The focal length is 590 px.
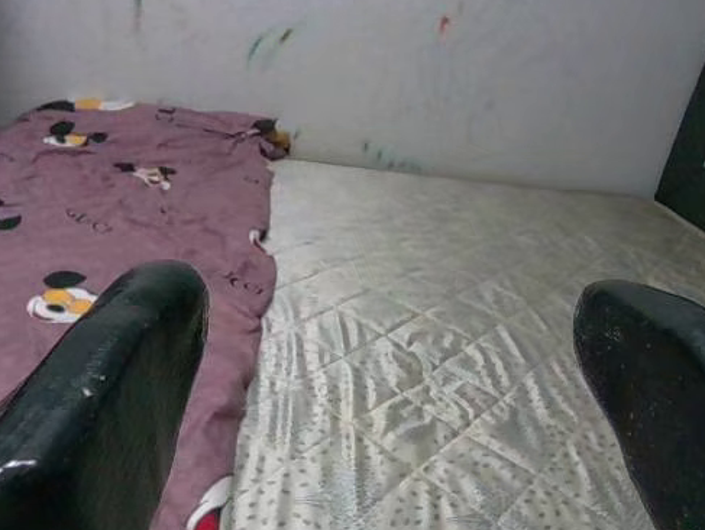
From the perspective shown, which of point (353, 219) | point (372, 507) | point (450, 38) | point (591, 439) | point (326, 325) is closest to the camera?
point (372, 507)

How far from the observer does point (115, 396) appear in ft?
0.217

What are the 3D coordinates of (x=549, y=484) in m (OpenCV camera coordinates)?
(0.211, 0.236, 0.633)

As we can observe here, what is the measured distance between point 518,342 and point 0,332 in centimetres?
69.1

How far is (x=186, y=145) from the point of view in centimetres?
132.5

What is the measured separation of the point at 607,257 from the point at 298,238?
649 mm

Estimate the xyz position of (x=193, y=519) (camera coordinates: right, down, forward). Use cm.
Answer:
(-13.6, 21.7, 50.7)

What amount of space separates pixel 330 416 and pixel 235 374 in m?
0.120

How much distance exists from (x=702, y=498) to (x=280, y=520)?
21.02 inches

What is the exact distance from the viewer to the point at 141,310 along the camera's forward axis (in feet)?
0.258

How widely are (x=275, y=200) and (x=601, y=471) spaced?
0.817 meters

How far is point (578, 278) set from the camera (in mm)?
1115

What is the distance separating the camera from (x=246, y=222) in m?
1.066

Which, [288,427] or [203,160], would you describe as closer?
[288,427]

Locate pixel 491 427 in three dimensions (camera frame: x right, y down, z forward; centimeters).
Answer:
(16.5, 19.4, 70.2)

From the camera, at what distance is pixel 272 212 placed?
46.63 inches

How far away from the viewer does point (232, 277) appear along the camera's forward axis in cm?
89.2

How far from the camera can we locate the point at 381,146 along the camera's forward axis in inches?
60.22

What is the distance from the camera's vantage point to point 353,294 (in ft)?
3.074

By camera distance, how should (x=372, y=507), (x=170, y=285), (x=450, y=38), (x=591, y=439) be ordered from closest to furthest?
(x=170, y=285) → (x=372, y=507) → (x=591, y=439) → (x=450, y=38)

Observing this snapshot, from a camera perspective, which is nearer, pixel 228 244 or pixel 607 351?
pixel 607 351

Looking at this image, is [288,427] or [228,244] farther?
[228,244]

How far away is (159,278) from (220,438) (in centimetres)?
54.0
